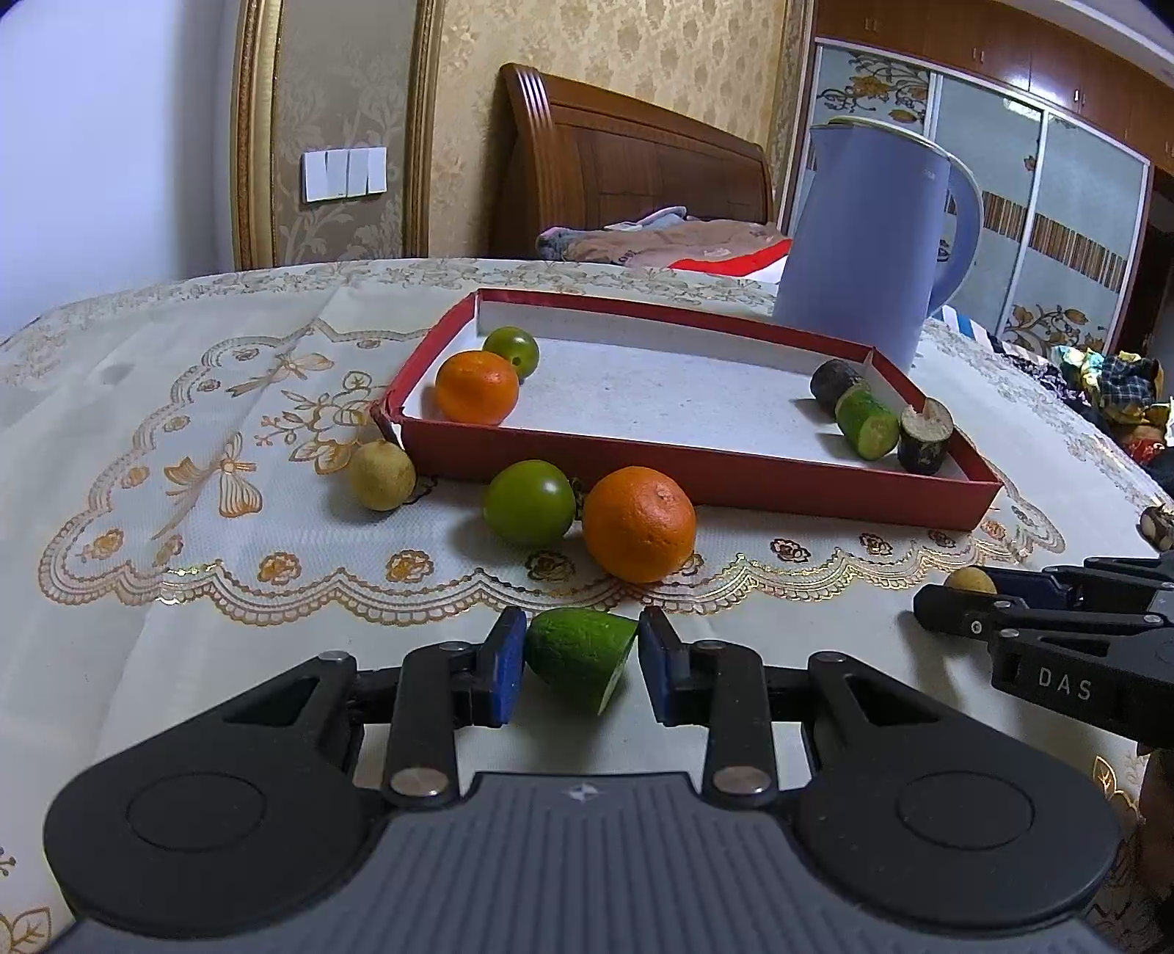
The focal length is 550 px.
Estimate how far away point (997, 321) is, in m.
2.532
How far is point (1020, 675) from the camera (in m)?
0.121
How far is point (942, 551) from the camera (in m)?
0.241
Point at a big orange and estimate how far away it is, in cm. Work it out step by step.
Position in the image: (637, 518)
Endpoints: (612, 472), (664, 576)
Size in the image = √((664 - 612)² + (576 - 472)²) = 116 px
Actual size ≈ 4.2 cm
Distance from the camera = focal length × actual size / size in the image = 550 × 4.2 / 116 = 19.9 cm
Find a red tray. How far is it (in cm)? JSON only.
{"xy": [706, 398], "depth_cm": 34.1}
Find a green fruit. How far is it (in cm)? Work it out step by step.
Position in the image: (527, 508)
Endpoints: (483, 503), (574, 503)
Size in the image = 574 - 483 = 91 px
Actual size ≈ 3.4 cm
Distance from the camera = focal length × actual size / size in the image = 550 × 3.4 / 91 = 20.5 cm
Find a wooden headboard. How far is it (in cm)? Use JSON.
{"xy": [596, 157], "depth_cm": 123.3}
